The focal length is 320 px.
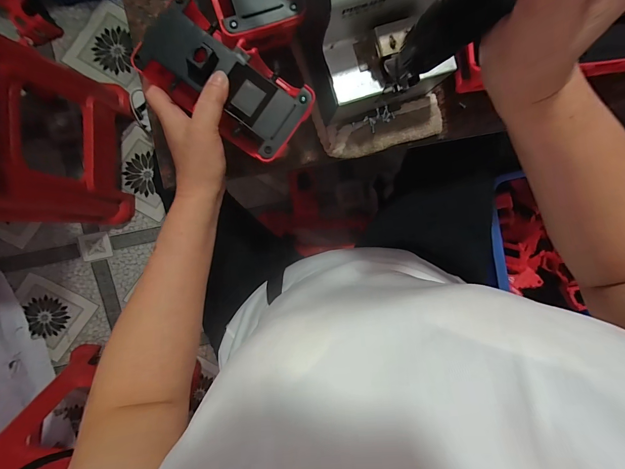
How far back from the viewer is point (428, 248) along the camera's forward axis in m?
0.473

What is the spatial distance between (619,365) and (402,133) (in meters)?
0.291

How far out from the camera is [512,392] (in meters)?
0.143

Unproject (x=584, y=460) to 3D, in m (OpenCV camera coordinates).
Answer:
(0.101, 0.084, 0.122)

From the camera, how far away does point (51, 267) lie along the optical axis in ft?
3.226

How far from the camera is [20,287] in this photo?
992 mm

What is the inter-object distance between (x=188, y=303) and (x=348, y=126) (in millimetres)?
256

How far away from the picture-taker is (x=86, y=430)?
0.251 metres

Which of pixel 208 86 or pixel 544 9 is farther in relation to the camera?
pixel 208 86

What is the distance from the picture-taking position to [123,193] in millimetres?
938

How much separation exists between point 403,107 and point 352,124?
0.203 ft

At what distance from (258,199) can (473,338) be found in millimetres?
933

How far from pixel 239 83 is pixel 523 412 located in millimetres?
303

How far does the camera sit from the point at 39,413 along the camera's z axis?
71.6 centimetres

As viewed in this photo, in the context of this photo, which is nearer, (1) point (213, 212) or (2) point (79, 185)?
(1) point (213, 212)

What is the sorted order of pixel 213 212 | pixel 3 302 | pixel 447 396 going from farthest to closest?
pixel 3 302
pixel 213 212
pixel 447 396

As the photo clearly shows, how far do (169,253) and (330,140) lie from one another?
208 millimetres

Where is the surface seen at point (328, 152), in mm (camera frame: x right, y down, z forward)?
(19, -95, 370)

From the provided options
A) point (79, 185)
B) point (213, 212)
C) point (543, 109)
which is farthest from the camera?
point (79, 185)

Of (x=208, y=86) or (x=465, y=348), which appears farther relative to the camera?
(x=208, y=86)

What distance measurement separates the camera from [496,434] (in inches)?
5.31

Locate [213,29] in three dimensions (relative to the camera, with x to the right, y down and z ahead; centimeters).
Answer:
(-8.8, -18.3, 28.1)

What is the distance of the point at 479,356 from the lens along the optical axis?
0.155m
